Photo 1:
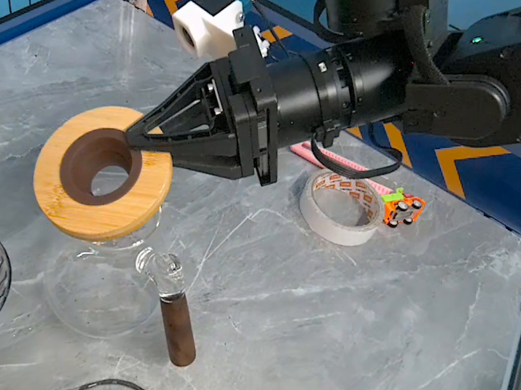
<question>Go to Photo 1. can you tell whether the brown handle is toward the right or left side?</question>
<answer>left</answer>
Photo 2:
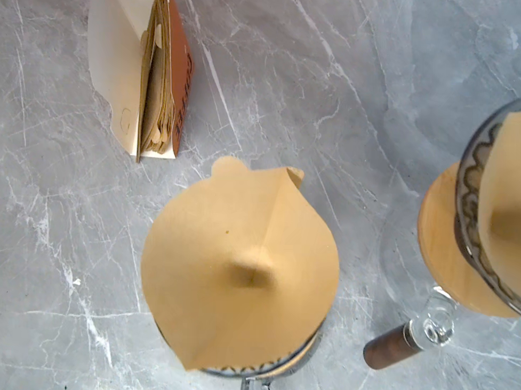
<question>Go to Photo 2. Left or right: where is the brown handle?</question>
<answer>right</answer>
